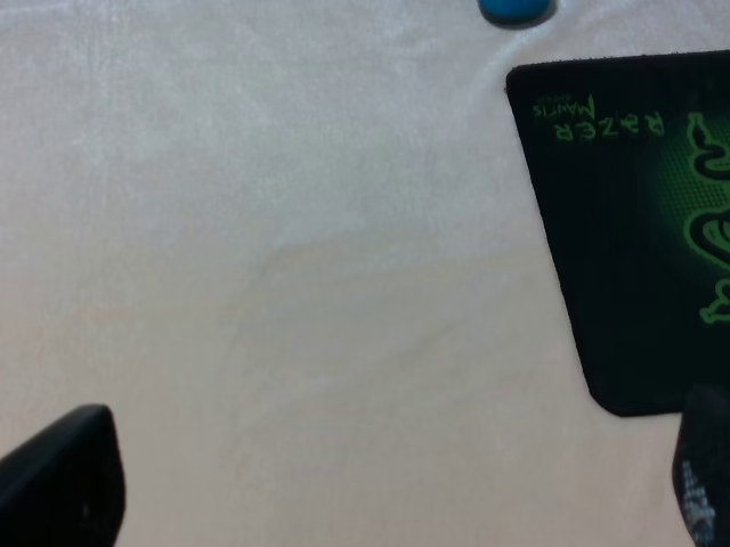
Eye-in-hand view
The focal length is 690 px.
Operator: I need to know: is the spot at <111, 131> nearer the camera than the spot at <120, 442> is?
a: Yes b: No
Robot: b
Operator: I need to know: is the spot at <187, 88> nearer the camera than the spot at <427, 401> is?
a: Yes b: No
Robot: b
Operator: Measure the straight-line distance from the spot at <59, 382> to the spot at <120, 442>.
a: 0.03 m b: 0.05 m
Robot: b
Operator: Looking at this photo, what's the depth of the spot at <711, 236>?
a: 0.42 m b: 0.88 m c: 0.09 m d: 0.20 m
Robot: a
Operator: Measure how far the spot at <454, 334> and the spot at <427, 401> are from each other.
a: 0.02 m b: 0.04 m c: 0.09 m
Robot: b
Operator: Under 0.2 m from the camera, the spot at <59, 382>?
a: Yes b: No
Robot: b
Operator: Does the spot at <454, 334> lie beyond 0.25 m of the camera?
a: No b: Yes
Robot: b
